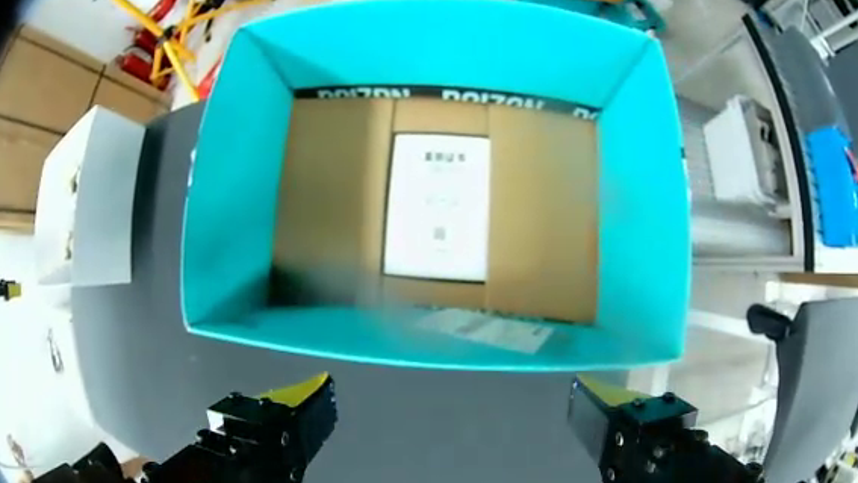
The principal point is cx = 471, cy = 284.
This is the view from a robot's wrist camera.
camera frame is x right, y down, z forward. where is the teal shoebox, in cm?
(-2.4, 5.2, 24.3)
